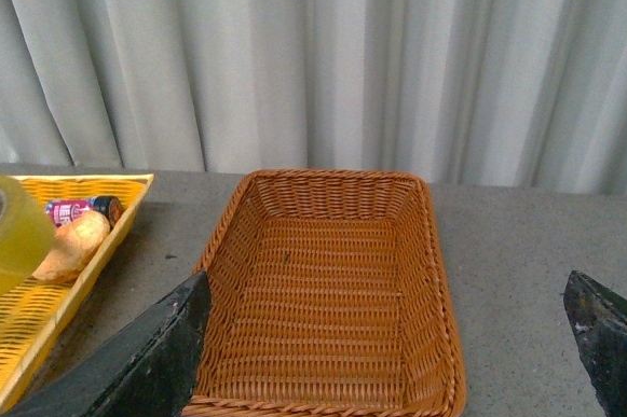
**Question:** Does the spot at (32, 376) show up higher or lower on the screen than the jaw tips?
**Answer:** Lower.

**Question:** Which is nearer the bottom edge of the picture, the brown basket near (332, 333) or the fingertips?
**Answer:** The brown basket near (332, 333).

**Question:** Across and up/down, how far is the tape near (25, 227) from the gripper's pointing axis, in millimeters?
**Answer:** Left by 290 mm, down by 151 mm.

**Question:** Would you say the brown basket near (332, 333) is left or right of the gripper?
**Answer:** Left.

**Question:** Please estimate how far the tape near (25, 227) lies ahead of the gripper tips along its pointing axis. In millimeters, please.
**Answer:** ~229 mm.

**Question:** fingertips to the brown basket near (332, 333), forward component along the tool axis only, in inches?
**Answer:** ~8.4 in.

